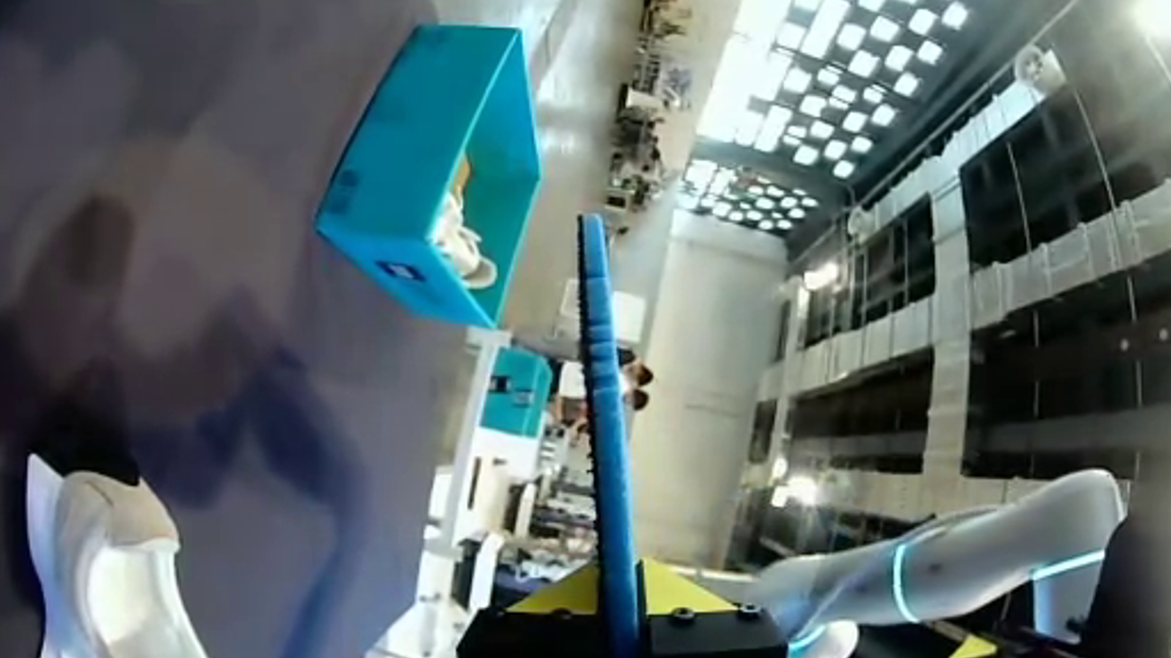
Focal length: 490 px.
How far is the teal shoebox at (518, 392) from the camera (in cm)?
169.7
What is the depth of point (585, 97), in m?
5.32
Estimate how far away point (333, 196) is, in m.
0.41
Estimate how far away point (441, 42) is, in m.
0.44
